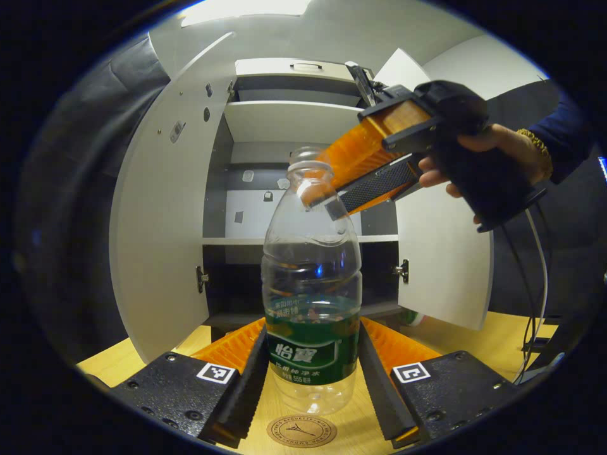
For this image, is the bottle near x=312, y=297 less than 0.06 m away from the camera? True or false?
False.
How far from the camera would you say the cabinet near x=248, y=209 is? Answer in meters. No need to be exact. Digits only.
0.66
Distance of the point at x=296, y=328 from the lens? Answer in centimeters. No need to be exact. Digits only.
10
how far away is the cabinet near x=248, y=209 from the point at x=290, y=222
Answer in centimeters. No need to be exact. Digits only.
57
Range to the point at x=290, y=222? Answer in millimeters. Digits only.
115
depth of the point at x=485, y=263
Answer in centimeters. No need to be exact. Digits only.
21
